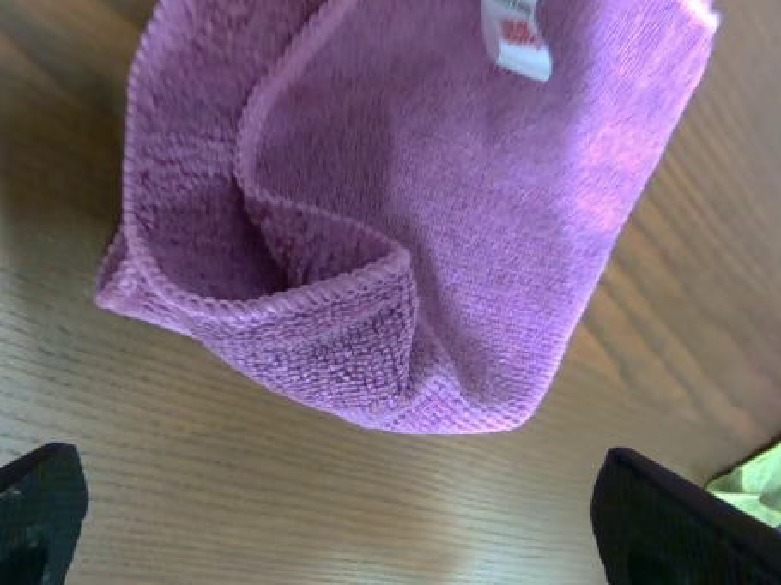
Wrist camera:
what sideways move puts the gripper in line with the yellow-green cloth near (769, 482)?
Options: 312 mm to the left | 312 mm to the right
312 mm to the right
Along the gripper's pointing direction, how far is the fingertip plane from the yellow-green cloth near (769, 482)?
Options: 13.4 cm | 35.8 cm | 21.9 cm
21.9 cm
